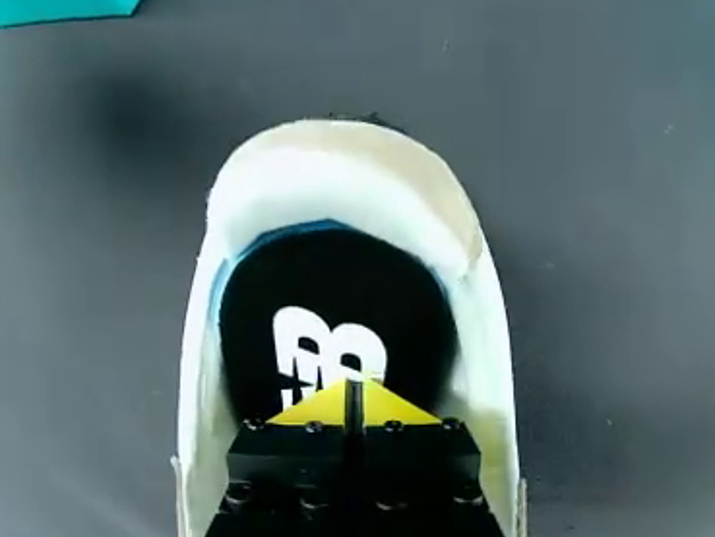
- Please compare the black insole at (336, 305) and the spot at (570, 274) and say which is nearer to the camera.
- the black insole at (336, 305)
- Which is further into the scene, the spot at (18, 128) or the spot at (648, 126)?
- the spot at (18, 128)
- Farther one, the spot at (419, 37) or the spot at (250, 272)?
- the spot at (419, 37)
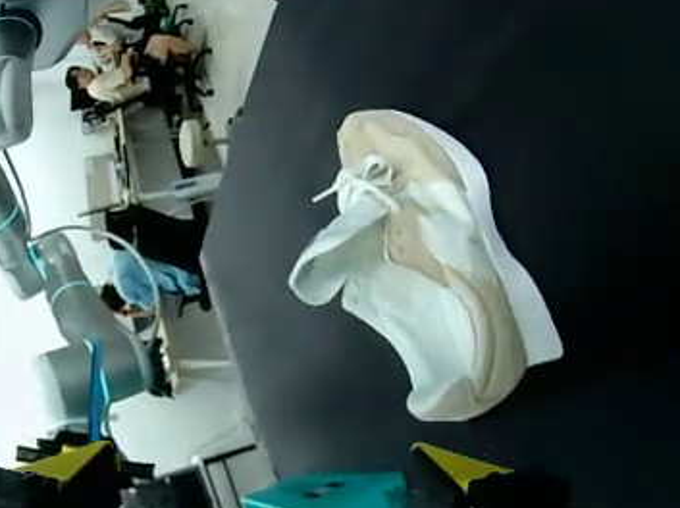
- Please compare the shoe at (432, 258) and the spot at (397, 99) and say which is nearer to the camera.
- the shoe at (432, 258)
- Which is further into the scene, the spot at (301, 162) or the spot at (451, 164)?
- the spot at (301, 162)
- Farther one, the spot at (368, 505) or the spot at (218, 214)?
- the spot at (218, 214)
